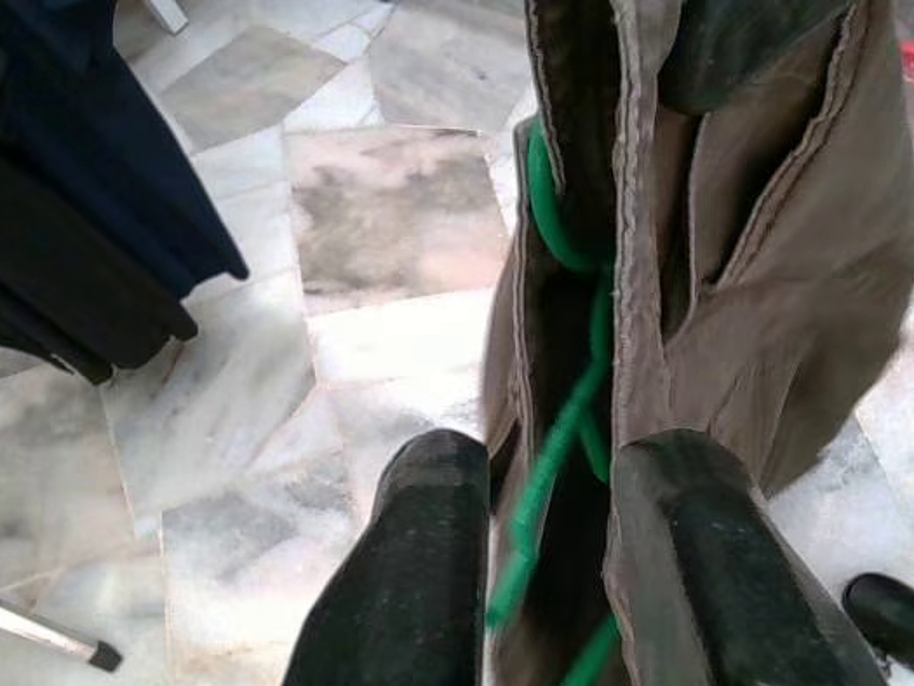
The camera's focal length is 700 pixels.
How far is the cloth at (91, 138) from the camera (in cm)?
64.4
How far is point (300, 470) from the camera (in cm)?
88.5
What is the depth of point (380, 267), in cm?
98.5
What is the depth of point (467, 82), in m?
1.102
